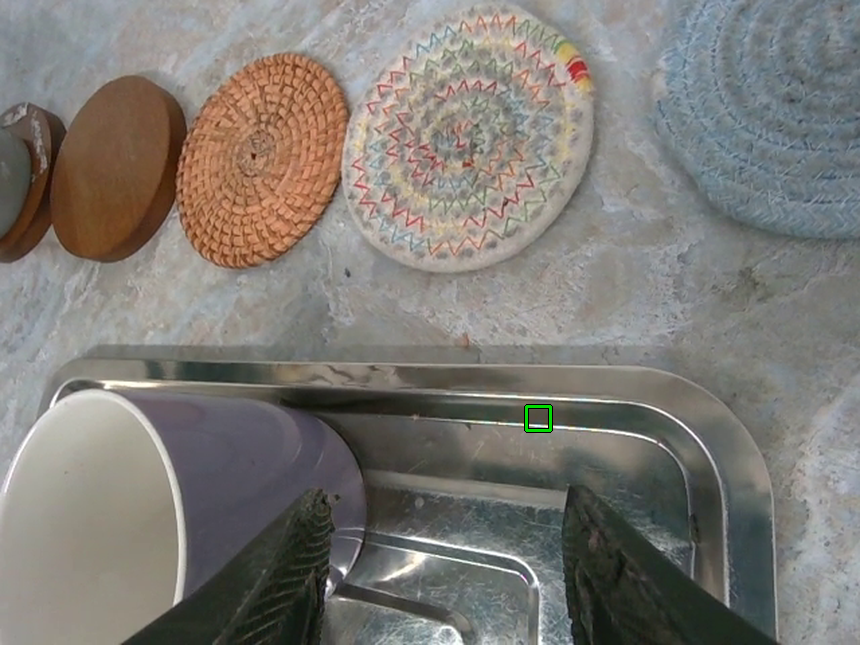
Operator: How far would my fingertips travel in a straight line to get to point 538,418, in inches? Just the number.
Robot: 3.5
